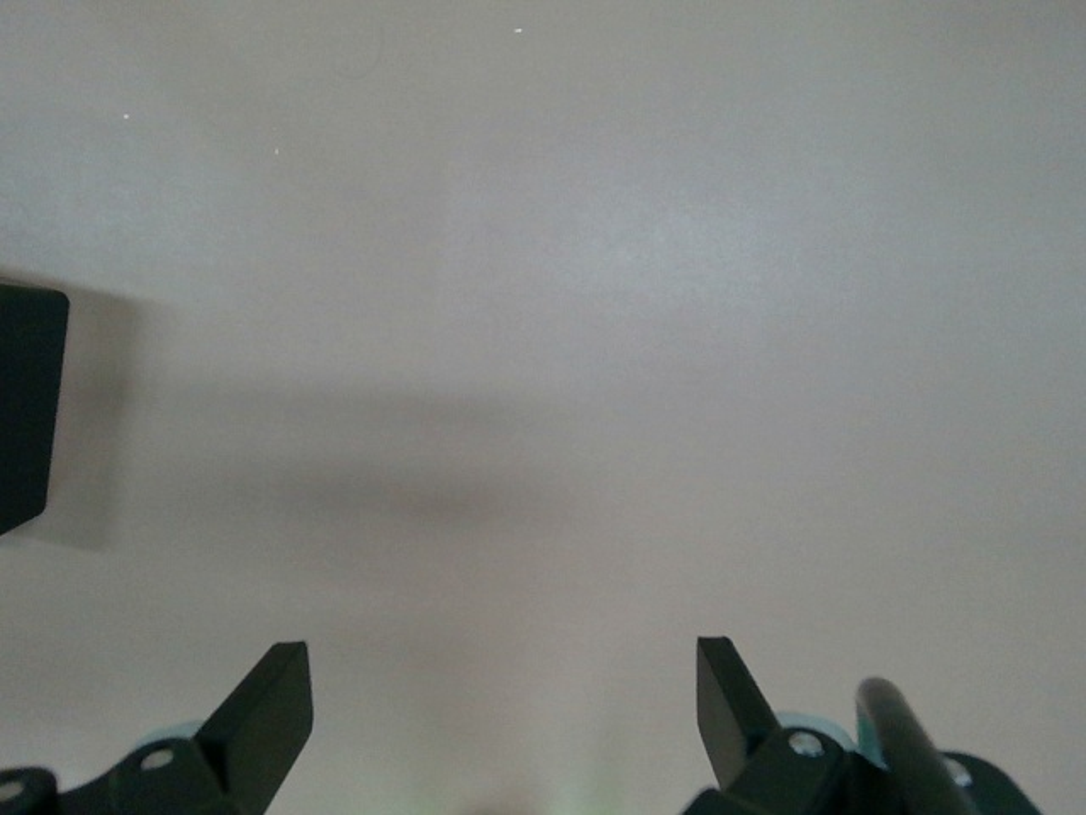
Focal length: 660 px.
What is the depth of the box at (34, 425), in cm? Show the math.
Physical span: about 22.1 cm
Endpoints: (34, 287), (34, 517)
Span in the image = 517 - 287 = 230 px
Depth = focal length * physical span / span in the image = 660 * 22.1 / 230 = 63.4 cm
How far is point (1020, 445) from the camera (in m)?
0.615
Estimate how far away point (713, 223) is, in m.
0.589
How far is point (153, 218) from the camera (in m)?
0.594
